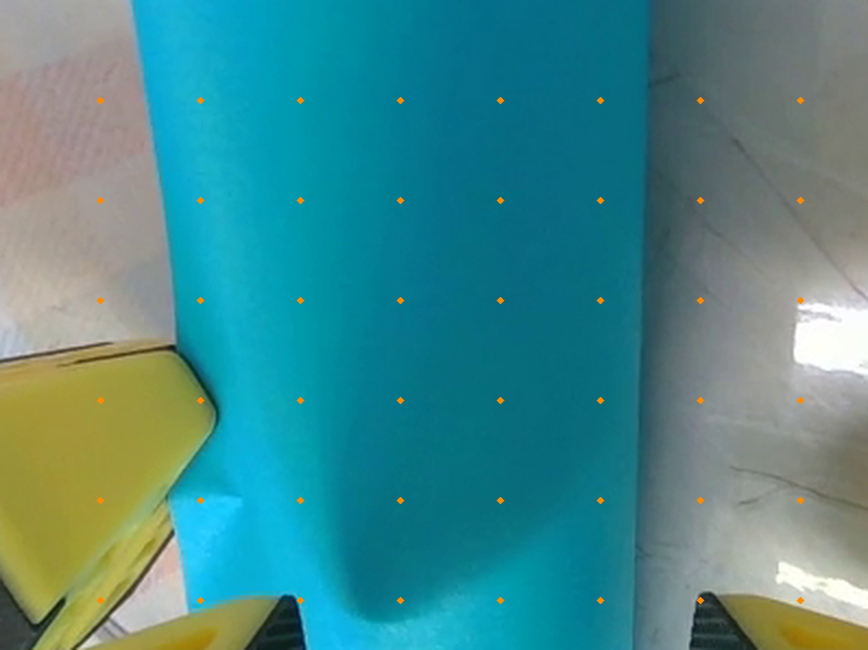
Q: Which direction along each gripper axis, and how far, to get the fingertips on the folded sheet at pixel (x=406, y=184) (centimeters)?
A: The move that takes the tool tip to the folded sheet at pixel (x=406, y=184), in its own frame, is 1.0 centimetres to the left, 4.4 centimetres up and 2.1 centimetres forward.
